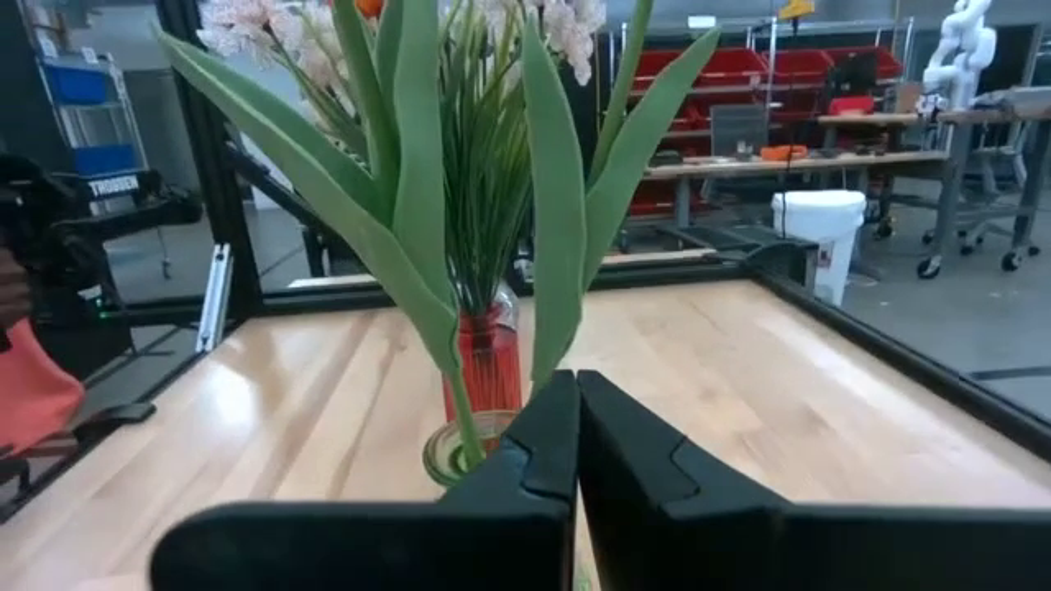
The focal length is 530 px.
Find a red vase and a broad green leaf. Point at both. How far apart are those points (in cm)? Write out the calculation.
Red vase: pixel (486, 339), depth ≈ 33.1 cm
Broad green leaf: pixel (552, 137), depth ≈ 13.6 cm
Gap in the image plane ≈ 7.4 cm
Depth gap = 33.1 - 13.6 = 19.5 cm
Straight-line distance = √(gap in the image plane² + depth gap²) = √(7.4² + 19.5²) = 20.9 cm
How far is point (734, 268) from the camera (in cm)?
76.8
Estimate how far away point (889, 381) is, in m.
0.473
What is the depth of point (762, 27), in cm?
425.4
